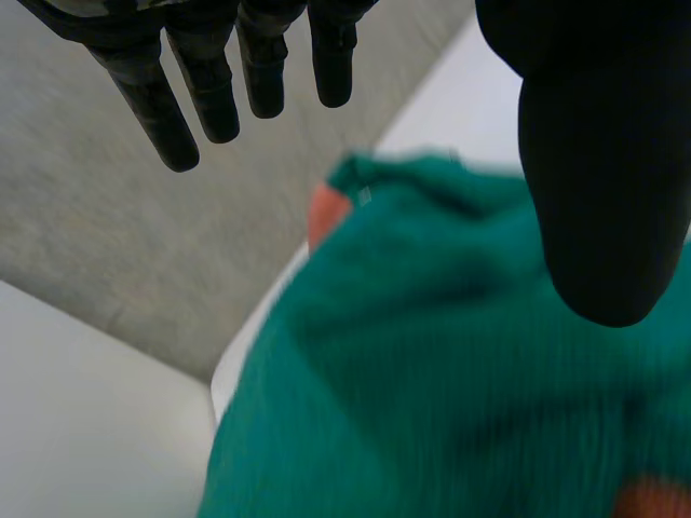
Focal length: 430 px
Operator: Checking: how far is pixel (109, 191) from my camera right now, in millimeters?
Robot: Close to 476 millimeters.
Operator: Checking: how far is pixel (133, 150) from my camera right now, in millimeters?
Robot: Close to 477 millimeters.
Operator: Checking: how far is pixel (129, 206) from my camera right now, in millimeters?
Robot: Close to 487 millimeters.
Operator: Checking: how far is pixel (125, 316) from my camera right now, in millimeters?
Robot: Close to 510 millimeters.
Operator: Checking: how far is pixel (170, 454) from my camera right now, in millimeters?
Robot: Close to 378 millimeters.
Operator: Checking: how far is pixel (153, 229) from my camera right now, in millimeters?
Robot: Close to 502 millimeters.
